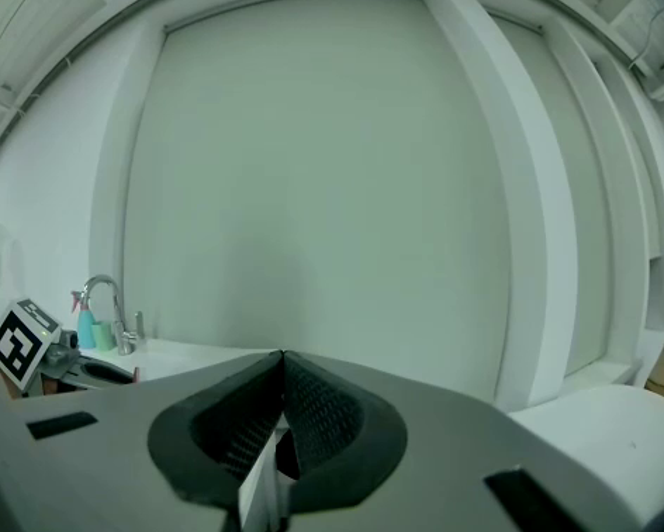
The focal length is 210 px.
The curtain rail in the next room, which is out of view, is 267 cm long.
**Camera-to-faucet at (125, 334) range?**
approximately 44.5 centimetres

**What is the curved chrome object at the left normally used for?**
Running water into a sink

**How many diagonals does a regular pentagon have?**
A regular pentagon has five diagonals.

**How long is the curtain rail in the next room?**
The curtain rail in the next room is 267 cm long.

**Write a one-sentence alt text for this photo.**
A wide-angle view over a gripper with black textured fingers, facing a large pale panel between white walls, with a sink tap at the left.

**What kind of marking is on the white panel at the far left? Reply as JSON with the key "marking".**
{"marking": "black and white square marker pattern"}

